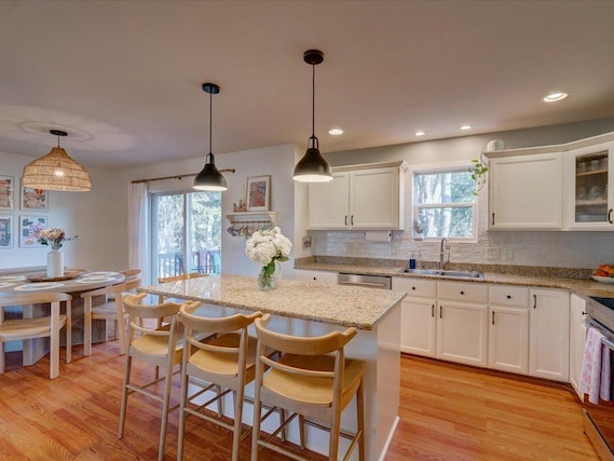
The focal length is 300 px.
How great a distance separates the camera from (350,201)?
3786 mm

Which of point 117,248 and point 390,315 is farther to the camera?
point 117,248

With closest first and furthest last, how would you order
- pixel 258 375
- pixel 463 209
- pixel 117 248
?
pixel 258 375, pixel 463 209, pixel 117 248

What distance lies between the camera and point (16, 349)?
3.42 m

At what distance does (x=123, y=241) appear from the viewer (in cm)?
544

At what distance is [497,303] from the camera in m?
2.76

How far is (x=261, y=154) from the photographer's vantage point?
404 cm

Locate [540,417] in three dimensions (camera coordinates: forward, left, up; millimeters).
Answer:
(2176, -1703, -1364)

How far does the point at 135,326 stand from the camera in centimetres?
190

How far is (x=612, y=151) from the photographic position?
2.45 meters

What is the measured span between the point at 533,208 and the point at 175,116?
3577mm

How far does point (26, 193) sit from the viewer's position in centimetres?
448

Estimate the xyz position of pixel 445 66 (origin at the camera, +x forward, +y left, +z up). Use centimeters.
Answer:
(198, -91, 108)

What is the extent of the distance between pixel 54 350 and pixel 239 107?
278 centimetres

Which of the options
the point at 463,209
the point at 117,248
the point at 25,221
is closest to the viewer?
the point at 463,209

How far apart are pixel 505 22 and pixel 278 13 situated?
1175mm

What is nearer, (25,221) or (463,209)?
(463,209)

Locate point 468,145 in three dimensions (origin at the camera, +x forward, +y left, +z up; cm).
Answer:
(338, -183, 96)

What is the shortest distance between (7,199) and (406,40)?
5.49 meters

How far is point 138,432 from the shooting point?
6.69 feet

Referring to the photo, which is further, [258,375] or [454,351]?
[454,351]

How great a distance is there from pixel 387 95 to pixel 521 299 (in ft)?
7.03

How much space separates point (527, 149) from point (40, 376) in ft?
16.7
